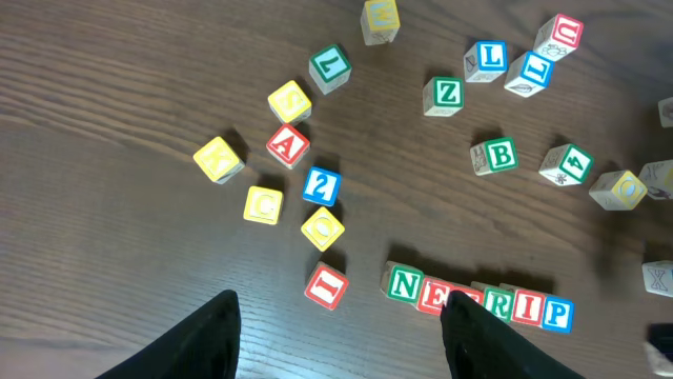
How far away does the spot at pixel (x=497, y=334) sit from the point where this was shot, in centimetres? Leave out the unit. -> 6.8
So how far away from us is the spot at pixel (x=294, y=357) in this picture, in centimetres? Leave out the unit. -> 32.6
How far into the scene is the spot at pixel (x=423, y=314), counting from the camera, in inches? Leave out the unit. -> 13.4
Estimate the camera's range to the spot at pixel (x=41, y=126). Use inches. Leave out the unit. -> 12.5
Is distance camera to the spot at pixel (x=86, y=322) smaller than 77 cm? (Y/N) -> Y
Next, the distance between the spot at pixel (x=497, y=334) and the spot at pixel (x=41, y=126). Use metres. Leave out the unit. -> 0.409
